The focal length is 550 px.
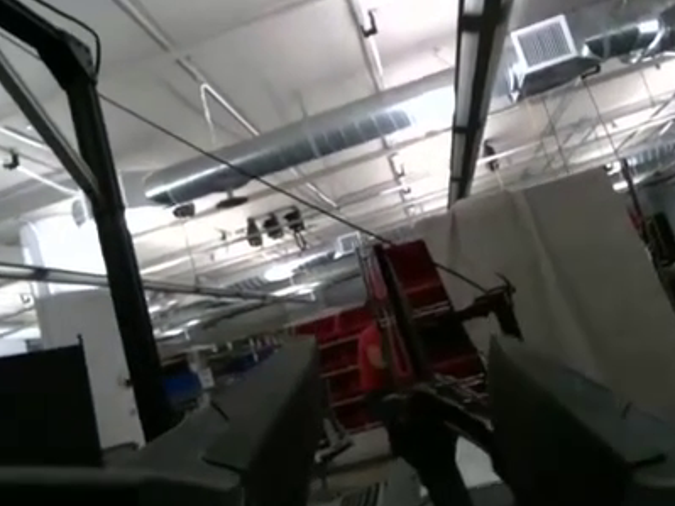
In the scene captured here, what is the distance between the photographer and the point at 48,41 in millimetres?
767

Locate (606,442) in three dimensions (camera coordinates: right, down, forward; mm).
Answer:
(32, 23, 64)

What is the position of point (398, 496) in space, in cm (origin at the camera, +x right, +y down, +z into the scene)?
(13.8, 55.1, 120.9)

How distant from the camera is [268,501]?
7.0cm

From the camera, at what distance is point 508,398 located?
0.092 meters

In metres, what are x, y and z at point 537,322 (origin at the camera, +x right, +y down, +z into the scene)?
(0.798, 0.278, 2.148)

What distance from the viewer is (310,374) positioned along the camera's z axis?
0.093 metres

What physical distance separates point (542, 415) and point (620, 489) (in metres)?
0.019

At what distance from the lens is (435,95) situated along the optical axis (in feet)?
11.230

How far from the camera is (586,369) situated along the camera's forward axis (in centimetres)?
205.4

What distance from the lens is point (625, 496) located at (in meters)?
0.060

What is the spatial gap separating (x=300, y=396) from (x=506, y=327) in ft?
5.122

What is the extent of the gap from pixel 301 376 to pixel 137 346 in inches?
27.89

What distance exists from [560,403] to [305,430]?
0.043 metres

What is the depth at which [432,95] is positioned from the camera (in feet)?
11.235

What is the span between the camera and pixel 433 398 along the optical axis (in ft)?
2.229
